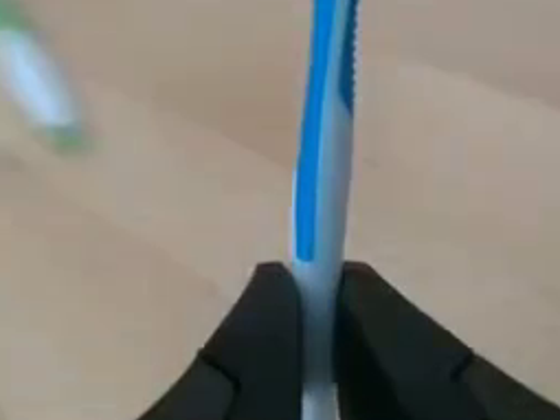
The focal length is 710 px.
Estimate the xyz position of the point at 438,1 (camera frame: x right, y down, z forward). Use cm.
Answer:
(4.8, -6.4, 21.7)

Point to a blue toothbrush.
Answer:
(328, 115)

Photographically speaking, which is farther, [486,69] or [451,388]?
[486,69]

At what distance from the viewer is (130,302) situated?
0.844 ft

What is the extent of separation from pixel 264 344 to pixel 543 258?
0.450ft

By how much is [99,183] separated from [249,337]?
0.206 m

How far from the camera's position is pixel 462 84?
210 millimetres

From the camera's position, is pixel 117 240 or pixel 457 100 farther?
pixel 117 240

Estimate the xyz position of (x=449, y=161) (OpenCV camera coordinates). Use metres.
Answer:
(0.049, -0.014, 0.209)

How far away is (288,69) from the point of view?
0.783ft

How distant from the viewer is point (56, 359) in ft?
0.886

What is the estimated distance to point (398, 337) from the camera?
8.1 cm

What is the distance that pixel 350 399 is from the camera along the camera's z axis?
0.297ft

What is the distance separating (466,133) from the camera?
208 millimetres

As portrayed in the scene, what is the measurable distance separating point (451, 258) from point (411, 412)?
0.143m

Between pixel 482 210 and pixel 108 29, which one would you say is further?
pixel 108 29

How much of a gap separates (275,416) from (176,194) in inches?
7.68

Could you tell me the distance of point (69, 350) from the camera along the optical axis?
0.268 m
